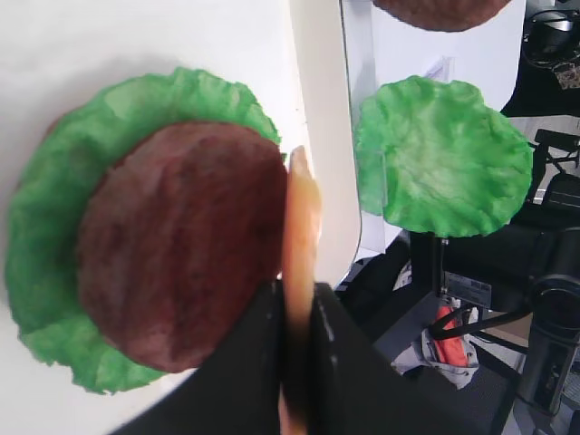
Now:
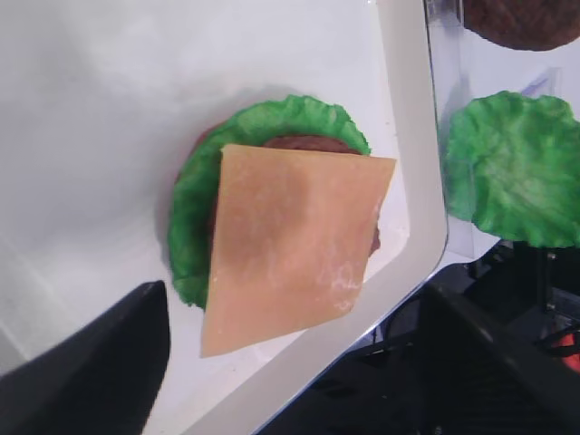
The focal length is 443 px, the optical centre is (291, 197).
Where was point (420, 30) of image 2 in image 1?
[331, 0]
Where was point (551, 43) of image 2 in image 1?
[465, 23]
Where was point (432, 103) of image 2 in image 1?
[345, 87]
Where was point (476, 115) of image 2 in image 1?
[386, 102]
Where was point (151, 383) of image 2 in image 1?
on the gripper
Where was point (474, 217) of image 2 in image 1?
[384, 210]
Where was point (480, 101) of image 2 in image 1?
[390, 86]
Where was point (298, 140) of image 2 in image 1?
[196, 127]
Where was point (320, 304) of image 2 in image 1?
hidden
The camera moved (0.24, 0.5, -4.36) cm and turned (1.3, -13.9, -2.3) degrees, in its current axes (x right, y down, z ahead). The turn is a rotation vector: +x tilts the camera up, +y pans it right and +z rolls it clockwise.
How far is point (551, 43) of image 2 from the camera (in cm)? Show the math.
In image 1: (465, 23)
Lens distortion: small
With the camera's turn undone = (465, 23) rotated by (-1.3, 13.9, 2.3) degrees = (611, 21)
Disparity in x = 611 - 551 = 60 px
Pixels from centre = 611 - 291 = 320 px
Depth = (focal length * move right - pixels from centre * move ahead) / disparity = (443 * 0.24 - 320 * (-4.36)) / 60 = (106.32 - (-1395.2)) / 60 = 1501.52 / 60 = 25.0 cm
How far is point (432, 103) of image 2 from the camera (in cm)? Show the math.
In image 1: (345, 87)
Lens distortion: small
With the camera's turn undone = (345, 87) rotated by (-1.3, 13.9, 2.3) degrees = (464, 96)
Disparity in x = 464 - 432 = 32 px
Pixels from centre = 464 - 291 = 173 px
Depth = (focal length * move right - pixels from centre * move ahead) / disparity = (443 * 0.24 - 173 * (-4.36)) / 32 = (106.32 - (-754.28)) / 32 = 860.6 / 32 = 26.9 cm
